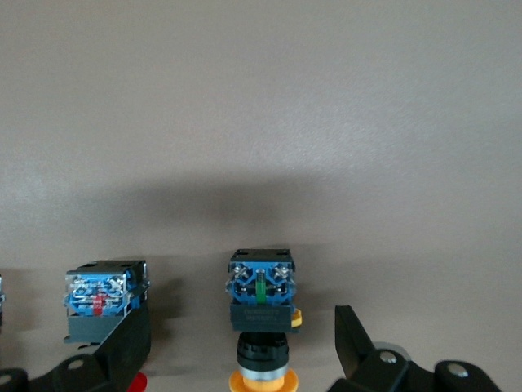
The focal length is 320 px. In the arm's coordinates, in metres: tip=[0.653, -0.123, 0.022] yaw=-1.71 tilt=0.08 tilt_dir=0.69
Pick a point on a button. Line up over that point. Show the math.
Button: pixel (261, 314)
Where the gripper would land: (243, 306)
Offset right in the image: about 0.010 m
Offset up in the image: about -0.004 m
Image right, in the arm's axes = (cos(yaw), sin(yaw)) = (cos(-1.71), sin(-1.71)) = (-0.139, -0.990)
Image up, in the arm's axes = (-sin(yaw), cos(yaw)) = (0.990, -0.139)
Move = offset right * image right + offset up * image up = 0.010 * (-0.139, -0.990) + (-0.004) * (0.990, -0.139) = (-0.005, -0.009) m
Target = tip + move = (0.653, -0.123) + (-0.005, -0.009) = (0.648, -0.132) m
Length of the move = sqrt((-0.005)^2 + (-0.009)^2) = 0.010 m
Lined up before the move (within 0.02 m)? 0.010 < 0.02, so yes
